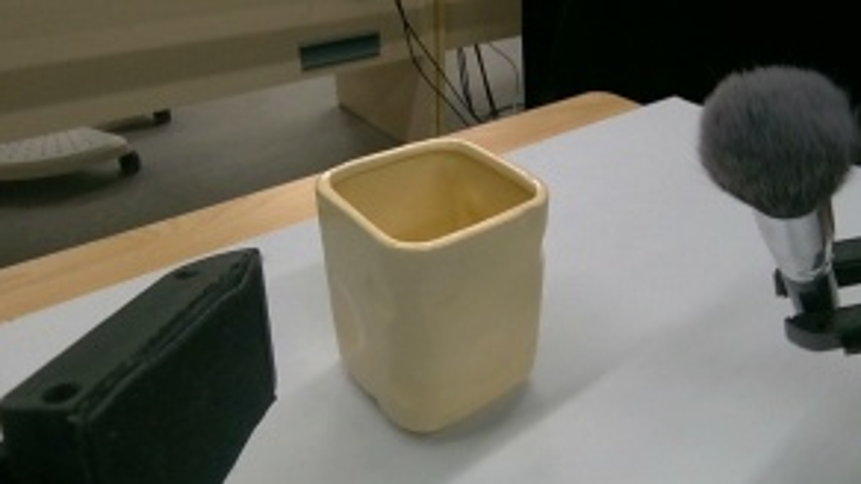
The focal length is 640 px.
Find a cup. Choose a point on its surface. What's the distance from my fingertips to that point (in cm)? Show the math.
Where the fingertips would meet: pixel (559, 275), depth: about 11.4 cm
Cup: pixel (431, 211), depth: about 33.0 cm
Ahead = object depth - fingertip depth = 33.0 - 11.4 = 21.6 cm
Right of the fingertips: about -4.7 cm
Down from the fingertips: about -1.9 cm
Distance = sqrt(ahead^2 + right^2 + down^2) = sqrt(21.6^2 + (-4.7)^2 + (-1.9)^2) = 22.2 cm
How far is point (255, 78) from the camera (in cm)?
146.9
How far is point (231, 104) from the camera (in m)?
2.236
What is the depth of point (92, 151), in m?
1.661
